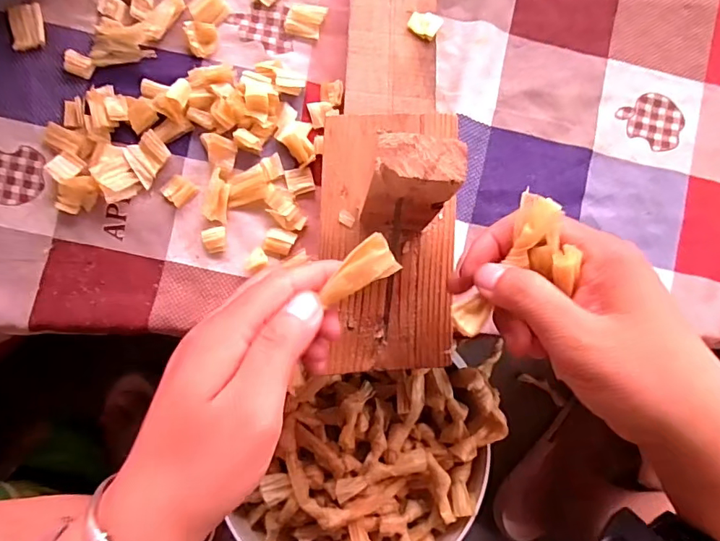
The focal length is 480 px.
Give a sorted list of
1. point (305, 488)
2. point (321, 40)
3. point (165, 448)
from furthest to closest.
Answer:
point (305, 488)
point (321, 40)
point (165, 448)

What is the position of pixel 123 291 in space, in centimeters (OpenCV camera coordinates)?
(-16.1, 1.5, 32.9)

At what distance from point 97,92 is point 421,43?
227 millimetres

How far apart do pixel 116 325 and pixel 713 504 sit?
34.2cm

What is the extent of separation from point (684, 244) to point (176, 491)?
0.368 meters

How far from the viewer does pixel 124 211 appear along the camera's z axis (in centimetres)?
33.5

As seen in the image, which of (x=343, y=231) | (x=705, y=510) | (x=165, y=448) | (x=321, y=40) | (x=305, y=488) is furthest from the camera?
(x=305, y=488)

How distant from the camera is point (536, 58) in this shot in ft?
1.183

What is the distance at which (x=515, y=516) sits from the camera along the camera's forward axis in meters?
0.662

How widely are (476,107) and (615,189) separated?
119 mm

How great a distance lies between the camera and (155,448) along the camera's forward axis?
0.185 metres

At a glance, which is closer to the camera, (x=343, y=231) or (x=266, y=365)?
(x=266, y=365)

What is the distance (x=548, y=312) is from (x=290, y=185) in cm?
19.9

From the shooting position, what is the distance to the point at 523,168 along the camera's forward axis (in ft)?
1.163

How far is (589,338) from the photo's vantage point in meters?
0.198

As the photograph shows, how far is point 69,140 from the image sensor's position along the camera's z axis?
1.077ft

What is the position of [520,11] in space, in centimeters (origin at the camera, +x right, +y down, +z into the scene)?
(12.1, -19.4, 36.2)

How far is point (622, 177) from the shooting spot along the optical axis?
1.170 feet

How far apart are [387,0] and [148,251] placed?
0.791 ft

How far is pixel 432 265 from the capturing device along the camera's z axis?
30.7 cm

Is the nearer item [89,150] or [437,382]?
[89,150]

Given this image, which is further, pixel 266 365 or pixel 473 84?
pixel 473 84

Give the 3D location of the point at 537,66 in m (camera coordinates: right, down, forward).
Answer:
(0.133, -0.153, 0.360)
